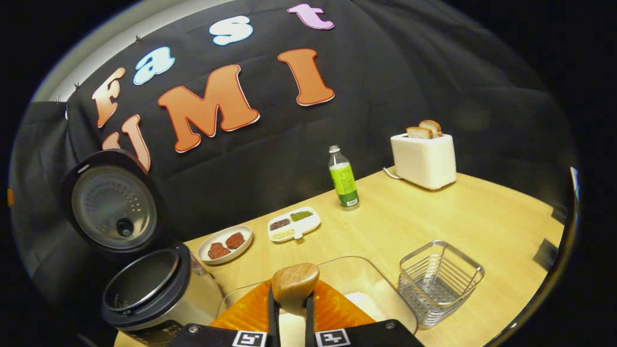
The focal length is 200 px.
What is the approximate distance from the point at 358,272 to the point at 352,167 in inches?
22.14

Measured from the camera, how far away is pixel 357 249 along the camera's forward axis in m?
0.368

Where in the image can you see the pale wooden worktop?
[479,214]

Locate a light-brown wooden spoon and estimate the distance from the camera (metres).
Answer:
[294, 286], 0.093 metres

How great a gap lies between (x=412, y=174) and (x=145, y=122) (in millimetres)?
1053

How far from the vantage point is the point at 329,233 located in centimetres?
46.6

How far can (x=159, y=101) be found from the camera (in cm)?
57.3

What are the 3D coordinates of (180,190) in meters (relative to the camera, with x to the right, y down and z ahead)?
(-0.543, 0.069, 0.681)

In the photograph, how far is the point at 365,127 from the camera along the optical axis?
77.5 centimetres

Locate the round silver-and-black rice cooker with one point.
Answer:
(155,292)

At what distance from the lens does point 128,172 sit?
9.31 inches

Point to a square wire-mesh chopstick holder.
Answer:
(439, 280)

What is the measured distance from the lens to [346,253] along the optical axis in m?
0.368

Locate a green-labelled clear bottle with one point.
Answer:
(343, 179)

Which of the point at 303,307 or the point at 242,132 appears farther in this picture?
the point at 242,132

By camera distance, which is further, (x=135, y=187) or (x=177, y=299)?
(x=135, y=187)

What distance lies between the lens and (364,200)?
0.584 metres

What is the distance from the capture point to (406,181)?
61.5cm

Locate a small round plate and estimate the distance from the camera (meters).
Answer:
(225, 243), 0.557 meters

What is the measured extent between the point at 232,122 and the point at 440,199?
74.7 centimetres

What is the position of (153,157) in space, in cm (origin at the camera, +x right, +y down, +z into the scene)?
(-65.4, -10.2, 62.3)

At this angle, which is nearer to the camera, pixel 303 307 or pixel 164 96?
pixel 303 307

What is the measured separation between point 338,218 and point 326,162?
31.5 centimetres
